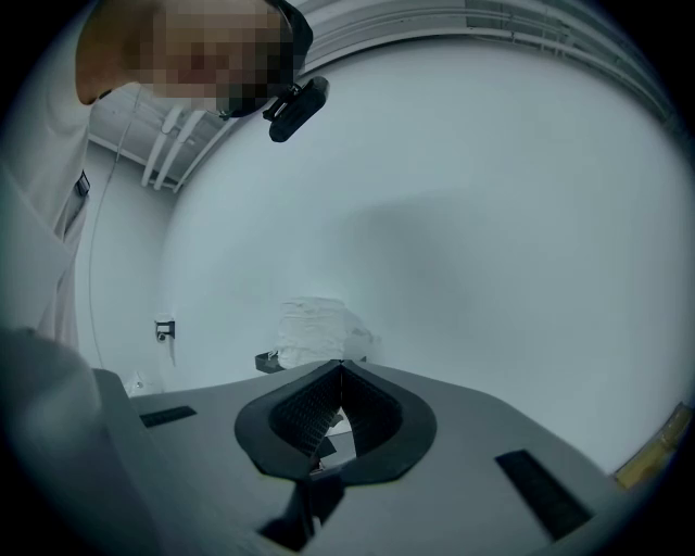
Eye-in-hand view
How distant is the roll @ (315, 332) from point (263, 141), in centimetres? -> 84.6 centimetres
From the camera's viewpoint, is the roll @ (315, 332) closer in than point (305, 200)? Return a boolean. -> true
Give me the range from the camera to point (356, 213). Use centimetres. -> 31.1 centimetres
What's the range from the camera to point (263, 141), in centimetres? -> 56.8 centimetres
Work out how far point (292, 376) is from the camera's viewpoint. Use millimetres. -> 81 millimetres
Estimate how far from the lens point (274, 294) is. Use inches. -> 14.0 inches
